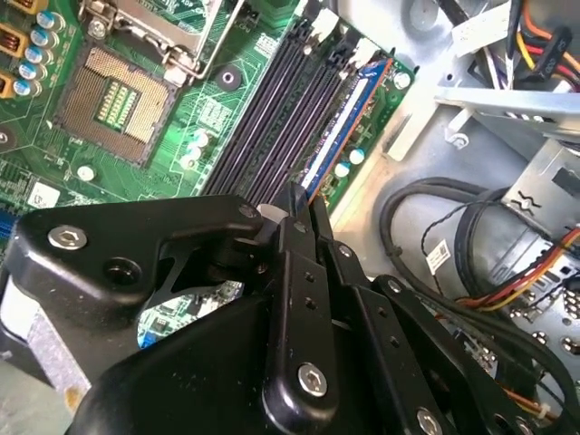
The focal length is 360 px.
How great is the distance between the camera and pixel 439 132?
0.210 meters

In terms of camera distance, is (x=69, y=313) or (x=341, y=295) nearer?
(x=69, y=313)

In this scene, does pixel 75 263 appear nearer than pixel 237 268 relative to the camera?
Yes

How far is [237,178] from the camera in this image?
18.2 cm

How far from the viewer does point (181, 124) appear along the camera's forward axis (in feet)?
0.568

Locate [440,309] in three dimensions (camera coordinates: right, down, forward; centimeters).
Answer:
(9.1, 5.6, 21.4)

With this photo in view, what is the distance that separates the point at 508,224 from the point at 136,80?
0.791ft

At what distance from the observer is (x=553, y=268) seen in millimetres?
233

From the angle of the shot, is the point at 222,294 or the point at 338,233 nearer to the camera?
the point at 222,294

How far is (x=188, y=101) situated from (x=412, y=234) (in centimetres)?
15.7

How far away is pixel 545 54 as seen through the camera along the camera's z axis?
0.162m

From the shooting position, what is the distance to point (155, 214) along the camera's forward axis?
8.9cm

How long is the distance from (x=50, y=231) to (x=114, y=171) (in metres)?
0.119

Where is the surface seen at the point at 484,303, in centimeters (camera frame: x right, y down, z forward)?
(11.2, 4.9, 20.4)

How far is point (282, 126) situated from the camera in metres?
0.176

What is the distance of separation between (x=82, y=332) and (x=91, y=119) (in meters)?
0.133

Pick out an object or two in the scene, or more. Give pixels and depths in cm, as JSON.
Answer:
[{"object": "ram", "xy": [349, 118], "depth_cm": 16.5}]

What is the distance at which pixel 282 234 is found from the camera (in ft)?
0.376
